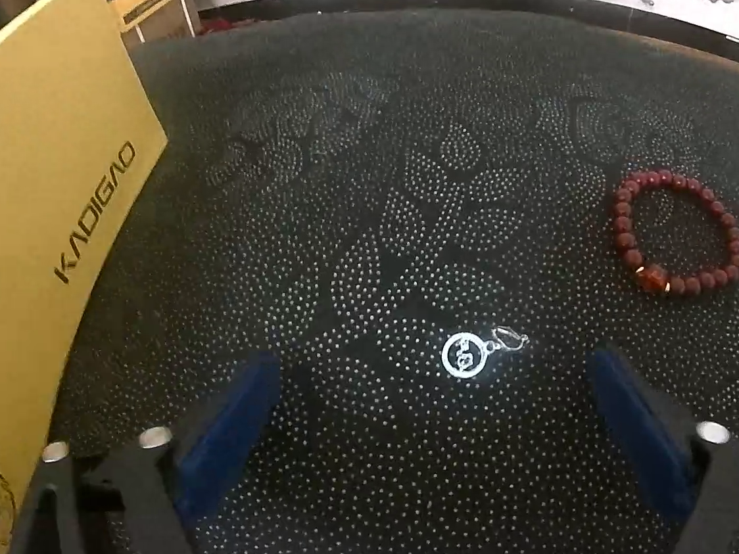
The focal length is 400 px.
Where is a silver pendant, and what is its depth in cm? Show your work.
Location: (465, 353)
Edges: (443, 366), (510, 328)
Apparent size = sqrt((510 - 443)^2 + (366 - 328)^2) = 77 px
Actual size: about 2.4 cm
Depth = focal length * actual size / apparent size = 400 * 2.4 / 77 = 12.5 cm
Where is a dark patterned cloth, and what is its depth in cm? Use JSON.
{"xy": [363, 190], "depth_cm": 15.8}
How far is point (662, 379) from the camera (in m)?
0.11
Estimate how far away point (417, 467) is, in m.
0.10
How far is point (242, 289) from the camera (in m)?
0.13
